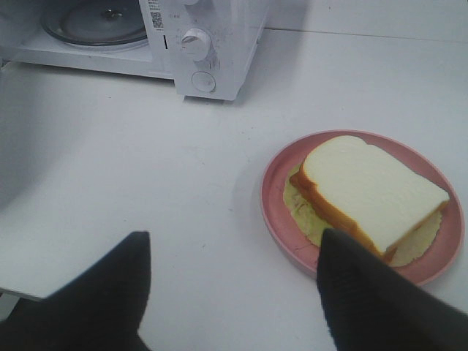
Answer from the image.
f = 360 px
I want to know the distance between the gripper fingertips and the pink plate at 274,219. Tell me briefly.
29.3 centimetres, roughly.
